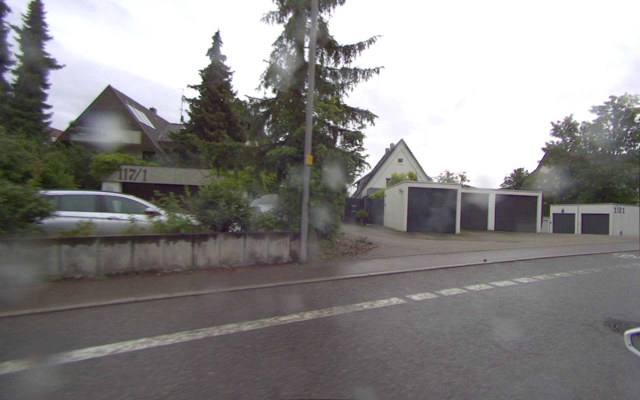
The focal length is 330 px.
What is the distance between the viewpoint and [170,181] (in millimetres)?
15099

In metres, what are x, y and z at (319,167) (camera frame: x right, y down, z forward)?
(-0.07, -0.91, 8.84)

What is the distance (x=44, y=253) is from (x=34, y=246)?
6.7 inches

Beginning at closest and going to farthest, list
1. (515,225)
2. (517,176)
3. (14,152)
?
(14,152), (515,225), (517,176)

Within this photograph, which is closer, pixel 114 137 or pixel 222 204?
pixel 222 204

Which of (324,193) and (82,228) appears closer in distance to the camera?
(82,228)

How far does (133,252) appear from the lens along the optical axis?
18.8 ft

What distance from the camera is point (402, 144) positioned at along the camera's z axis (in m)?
35.5

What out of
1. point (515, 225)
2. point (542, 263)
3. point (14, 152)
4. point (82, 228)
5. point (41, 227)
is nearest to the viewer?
point (82, 228)

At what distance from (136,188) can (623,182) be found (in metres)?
43.0

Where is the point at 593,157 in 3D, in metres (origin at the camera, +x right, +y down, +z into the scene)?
(25.15, -3.98, 30.45)

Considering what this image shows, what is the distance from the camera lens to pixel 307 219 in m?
7.78

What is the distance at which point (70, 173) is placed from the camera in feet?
51.9

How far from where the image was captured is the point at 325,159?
323 inches

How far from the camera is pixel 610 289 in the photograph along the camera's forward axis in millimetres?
5734

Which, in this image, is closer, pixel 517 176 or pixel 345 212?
pixel 345 212

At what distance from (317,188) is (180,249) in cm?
320

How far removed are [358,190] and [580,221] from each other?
19486 millimetres

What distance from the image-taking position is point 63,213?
645cm

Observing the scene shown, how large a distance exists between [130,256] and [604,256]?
38.9ft

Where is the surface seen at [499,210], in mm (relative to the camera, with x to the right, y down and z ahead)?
(10762, 450, 20005)

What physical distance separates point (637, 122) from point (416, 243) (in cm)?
3508

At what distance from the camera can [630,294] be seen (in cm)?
550
